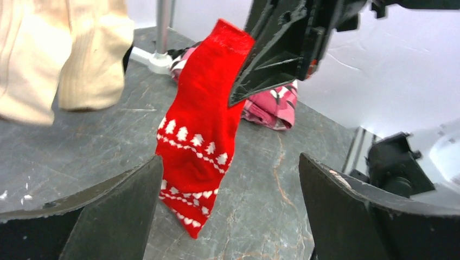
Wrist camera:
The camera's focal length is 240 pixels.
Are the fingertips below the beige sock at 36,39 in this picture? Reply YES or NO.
YES
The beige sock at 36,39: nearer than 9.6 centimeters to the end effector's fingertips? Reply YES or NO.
NO
